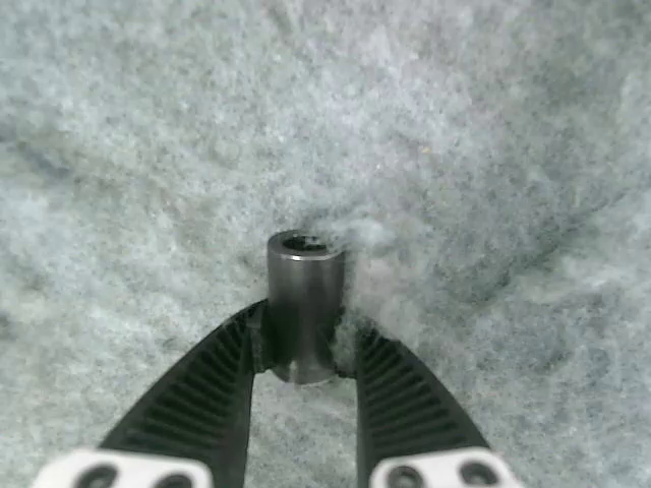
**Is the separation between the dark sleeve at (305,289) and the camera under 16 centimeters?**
yes

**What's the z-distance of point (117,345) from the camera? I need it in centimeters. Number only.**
12.2

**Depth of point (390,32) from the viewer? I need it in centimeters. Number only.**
11.3

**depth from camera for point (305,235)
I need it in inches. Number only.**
4.7

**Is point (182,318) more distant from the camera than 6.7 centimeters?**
yes

